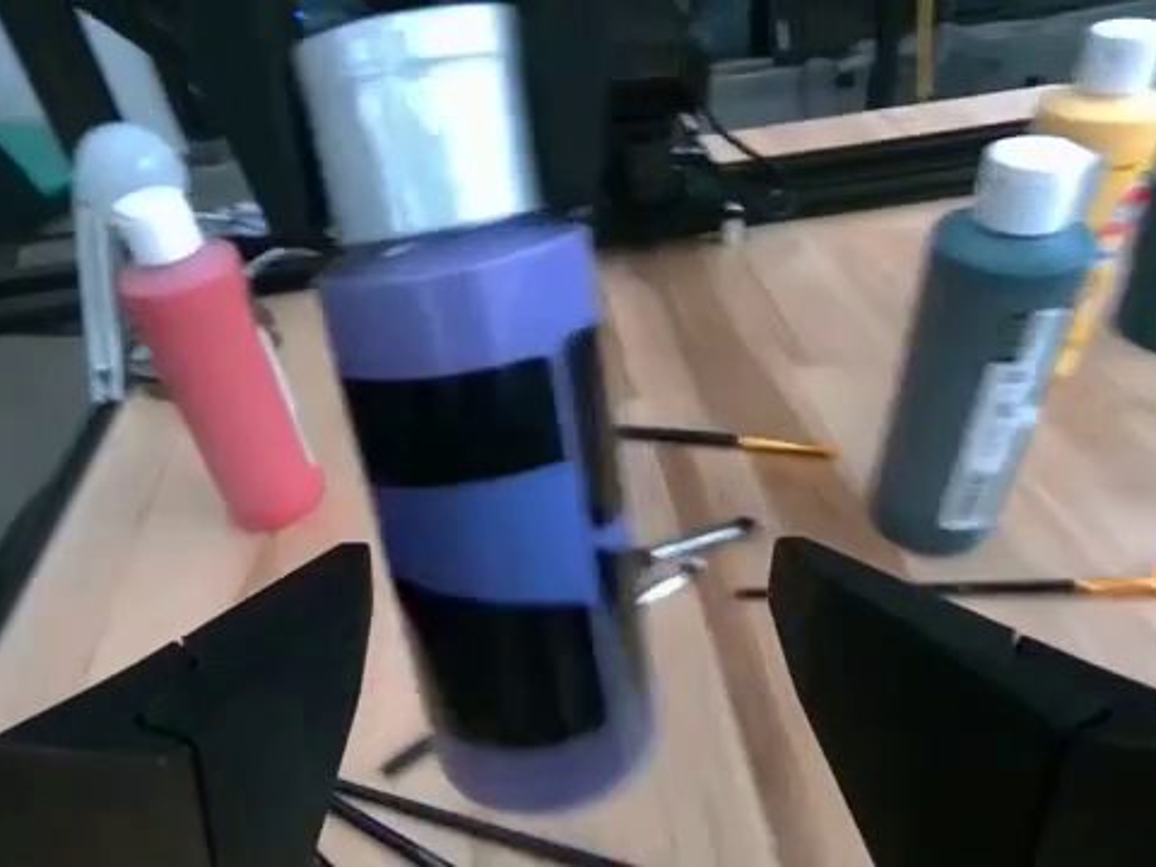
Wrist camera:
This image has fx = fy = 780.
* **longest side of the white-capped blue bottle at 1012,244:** 16.4 cm
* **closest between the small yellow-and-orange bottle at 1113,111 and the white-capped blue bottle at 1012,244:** The white-capped blue bottle
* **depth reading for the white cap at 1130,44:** 31.3 cm
